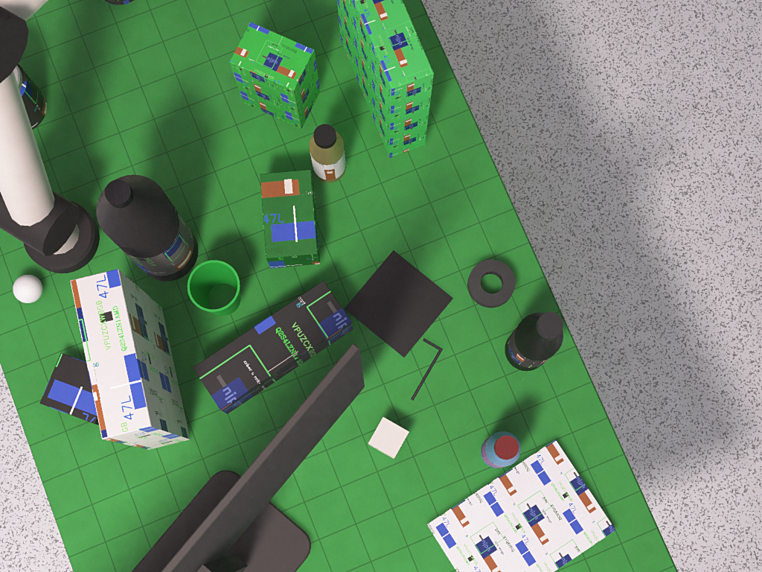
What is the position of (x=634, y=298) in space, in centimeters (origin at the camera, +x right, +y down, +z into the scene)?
(51.0, 2.5, 226.5)

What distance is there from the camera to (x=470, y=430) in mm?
1555

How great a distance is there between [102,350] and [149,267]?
0.222 metres

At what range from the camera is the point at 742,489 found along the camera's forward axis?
7.199ft

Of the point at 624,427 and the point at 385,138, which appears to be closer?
the point at 385,138

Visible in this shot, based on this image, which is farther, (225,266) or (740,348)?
(740,348)

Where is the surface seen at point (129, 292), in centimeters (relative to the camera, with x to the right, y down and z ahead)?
(-30.4, 0.8, 135.6)

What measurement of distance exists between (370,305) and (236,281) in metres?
0.195

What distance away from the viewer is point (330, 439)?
1553 mm

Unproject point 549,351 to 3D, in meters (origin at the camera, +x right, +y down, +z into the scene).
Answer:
(0.213, 0.083, 1.423)

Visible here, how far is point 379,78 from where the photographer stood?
1.426 m

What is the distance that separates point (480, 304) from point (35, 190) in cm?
61.6

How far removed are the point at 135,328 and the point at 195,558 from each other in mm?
316

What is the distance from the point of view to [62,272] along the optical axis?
158.8cm

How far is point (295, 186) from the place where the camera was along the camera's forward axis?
5.083 ft

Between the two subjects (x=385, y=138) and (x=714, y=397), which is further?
(x=714, y=397)

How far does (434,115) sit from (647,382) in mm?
865

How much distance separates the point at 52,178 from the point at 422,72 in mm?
595

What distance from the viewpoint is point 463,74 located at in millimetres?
2354

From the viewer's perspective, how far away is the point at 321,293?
4.978 feet

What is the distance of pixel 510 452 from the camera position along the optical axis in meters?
1.424
